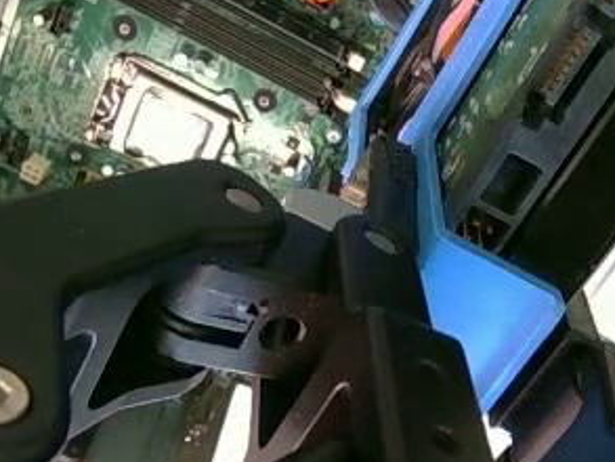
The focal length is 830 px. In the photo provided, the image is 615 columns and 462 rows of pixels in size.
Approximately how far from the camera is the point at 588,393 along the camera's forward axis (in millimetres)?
115

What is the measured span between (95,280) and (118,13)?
1.169 ft

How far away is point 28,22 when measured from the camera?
427 millimetres

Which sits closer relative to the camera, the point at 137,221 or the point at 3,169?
the point at 137,221

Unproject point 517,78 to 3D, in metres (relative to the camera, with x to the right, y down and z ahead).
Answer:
(0.035, -0.025, 0.138)

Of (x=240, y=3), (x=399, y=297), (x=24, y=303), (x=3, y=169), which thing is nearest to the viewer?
(x=24, y=303)

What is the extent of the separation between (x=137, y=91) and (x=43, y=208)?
348 millimetres

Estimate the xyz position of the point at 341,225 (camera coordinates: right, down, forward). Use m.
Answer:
(0.005, -0.001, 0.118)

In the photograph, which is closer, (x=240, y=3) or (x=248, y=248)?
(x=248, y=248)

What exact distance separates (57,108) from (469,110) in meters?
0.332

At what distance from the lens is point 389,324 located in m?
0.093

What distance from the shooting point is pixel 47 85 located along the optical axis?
1.443ft

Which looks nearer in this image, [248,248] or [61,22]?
[248,248]

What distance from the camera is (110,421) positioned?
1.387 feet

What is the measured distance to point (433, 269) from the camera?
12.9 cm

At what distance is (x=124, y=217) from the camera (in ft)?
0.318

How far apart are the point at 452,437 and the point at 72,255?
4.3 centimetres

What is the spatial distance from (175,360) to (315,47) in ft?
1.044

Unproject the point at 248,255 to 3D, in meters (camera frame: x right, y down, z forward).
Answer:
(-0.007, 0.003, 0.106)

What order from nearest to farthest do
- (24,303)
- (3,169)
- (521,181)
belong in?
(24,303) → (521,181) → (3,169)

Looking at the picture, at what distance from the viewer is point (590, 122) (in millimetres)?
129

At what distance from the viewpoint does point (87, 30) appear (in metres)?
0.425

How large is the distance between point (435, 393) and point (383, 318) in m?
0.012
